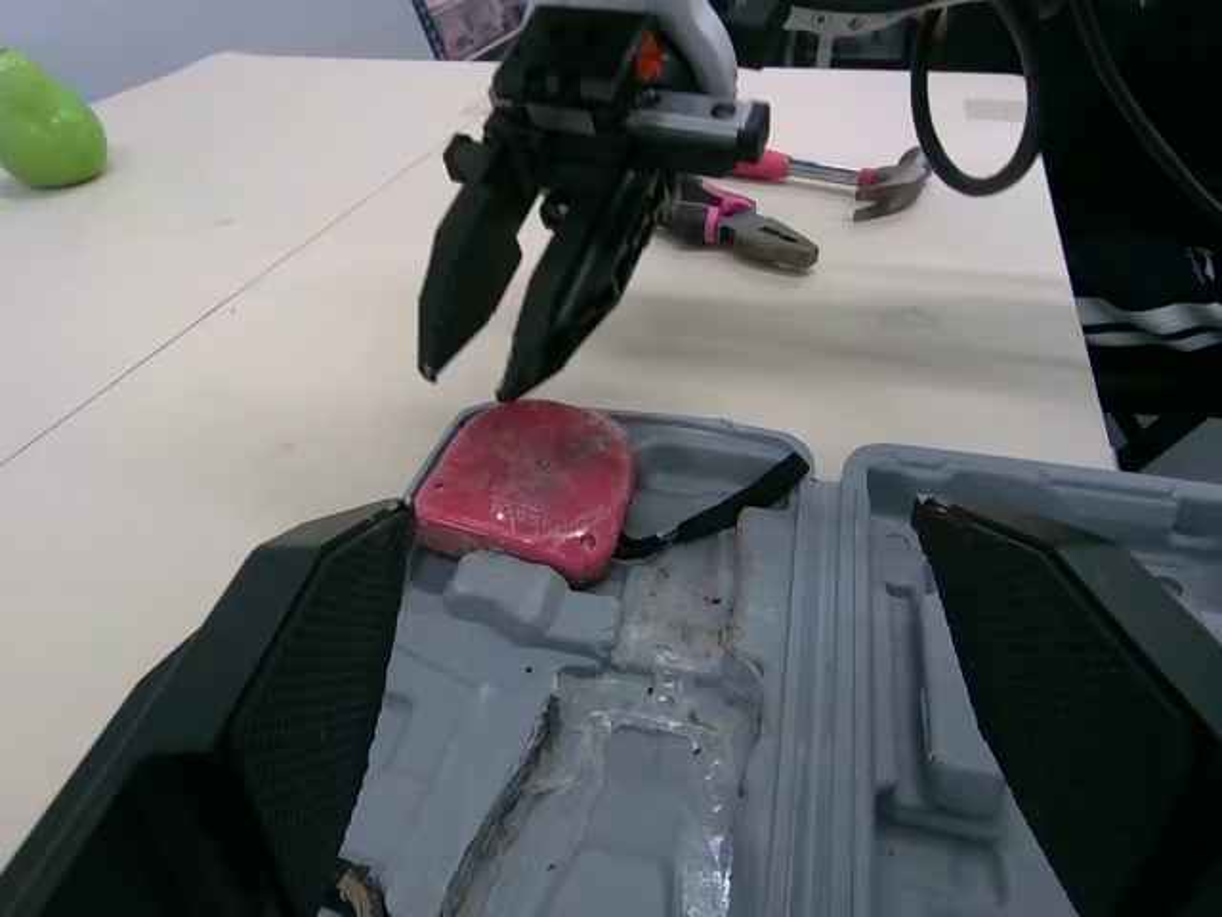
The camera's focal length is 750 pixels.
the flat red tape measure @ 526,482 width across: 6 cm
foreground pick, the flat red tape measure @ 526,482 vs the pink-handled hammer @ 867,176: the flat red tape measure
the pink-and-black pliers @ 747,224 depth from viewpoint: 38 cm
